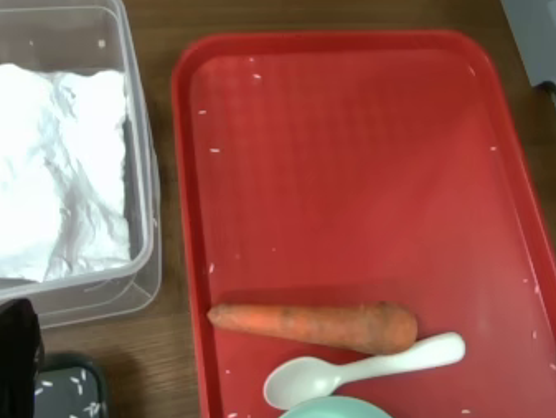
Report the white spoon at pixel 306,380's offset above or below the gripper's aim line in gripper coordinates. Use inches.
Down: 9.5in.
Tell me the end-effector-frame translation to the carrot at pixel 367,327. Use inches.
Right: 1.7in, then down: 8.2in, then forward: 8.0in.
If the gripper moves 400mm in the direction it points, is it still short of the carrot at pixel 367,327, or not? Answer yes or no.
No.
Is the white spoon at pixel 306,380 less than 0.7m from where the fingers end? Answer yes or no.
Yes.
